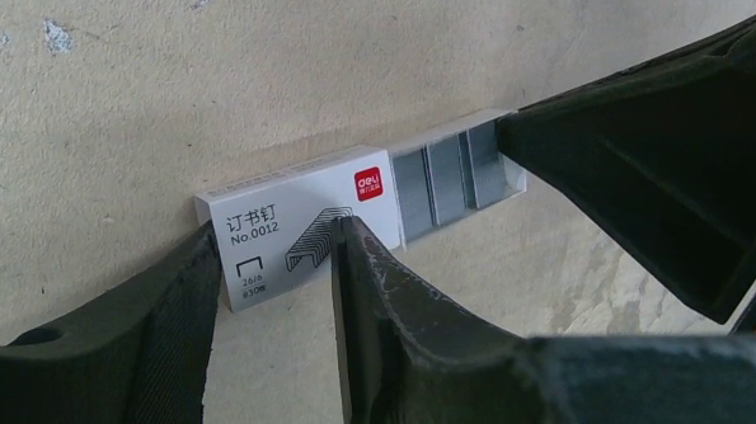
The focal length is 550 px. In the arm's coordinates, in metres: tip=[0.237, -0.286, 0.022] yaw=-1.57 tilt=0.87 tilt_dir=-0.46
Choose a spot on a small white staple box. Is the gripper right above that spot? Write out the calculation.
Small white staple box: at (272, 211)
Going straight down, the gripper lands at: (284, 229)
Error right in the picture ~ -0.006 m
Error up in the picture ~ 0.006 m
Picture right, in the arm's axes = (cos(yaw), sin(yaw)) = (cos(-1.57), sin(-1.57)) = (0.001, -1.000)
Picture up, in the arm's axes = (-sin(yaw), cos(yaw)) = (1.000, 0.001)
Move = error right * picture right + error up * picture up = -0.006 * (0.001, -1.000) + 0.006 * (1.000, 0.001) = (0.006, 0.006) m
Target = tip + move = (0.237, -0.286) + (0.006, 0.006) = (0.243, -0.280) m
Length of the move = sqrt(0.006**2 + 0.006**2) = 0.008 m
Lined up (within 0.02 m)? 0.008 < 0.02, so yes
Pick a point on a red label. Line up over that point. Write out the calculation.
Red label: at (370, 185)
Going straight down, the gripper lands at: (284, 229)
Error right in the picture ~ 0.024 m
Error up in the picture ~ 0.011 m
Picture right, in the arm's axes = (cos(yaw), sin(yaw)) = (cos(-1.57), sin(-1.57)) = (0.001, -1.000)
Picture up, in the arm's axes = (-sin(yaw), cos(yaw)) = (1.000, 0.001)
Move = error right * picture right + error up * picture up = 0.024 * (0.001, -1.000) + 0.011 * (1.000, 0.001) = (0.011, -0.024) m
Target = tip + move = (0.237, -0.286) + (0.011, -0.024) = (0.248, -0.310) m
Length of the move = sqrt(0.011**2 + (-0.024)**2) = 0.026 m
Lined up to begin with (within 0.02 m)? 0.026 >= 0.02, so no
